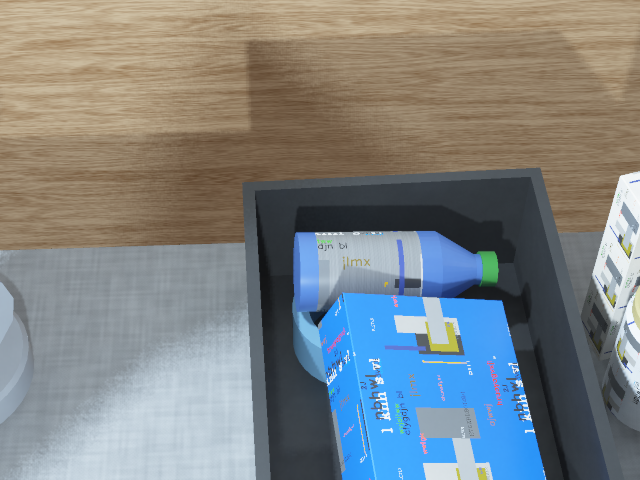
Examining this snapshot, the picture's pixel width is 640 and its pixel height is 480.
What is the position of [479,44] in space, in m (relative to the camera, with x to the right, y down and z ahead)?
(0.185, -0.227, 1.405)

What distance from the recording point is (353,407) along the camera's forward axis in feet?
2.979

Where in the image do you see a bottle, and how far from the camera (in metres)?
(384, 266), 0.989 metres

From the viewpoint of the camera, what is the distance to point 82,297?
1.110 m

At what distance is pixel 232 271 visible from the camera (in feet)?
3.711

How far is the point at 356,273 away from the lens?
38.82 inches

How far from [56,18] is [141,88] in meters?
0.136

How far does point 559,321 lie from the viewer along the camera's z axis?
97.5 centimetres

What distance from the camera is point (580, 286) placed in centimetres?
112.3

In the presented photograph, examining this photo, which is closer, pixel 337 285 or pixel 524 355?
pixel 337 285

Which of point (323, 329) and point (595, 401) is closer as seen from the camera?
point (595, 401)

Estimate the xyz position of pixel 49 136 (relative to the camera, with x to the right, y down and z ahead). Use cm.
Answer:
(-33.2, -12.7, 148.4)

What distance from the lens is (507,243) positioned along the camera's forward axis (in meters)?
1.114

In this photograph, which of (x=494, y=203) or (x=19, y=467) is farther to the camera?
(x=494, y=203)

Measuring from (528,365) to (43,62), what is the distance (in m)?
0.680

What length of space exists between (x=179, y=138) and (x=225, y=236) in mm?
194

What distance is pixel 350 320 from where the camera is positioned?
0.929 m

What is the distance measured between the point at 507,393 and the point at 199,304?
30.8cm
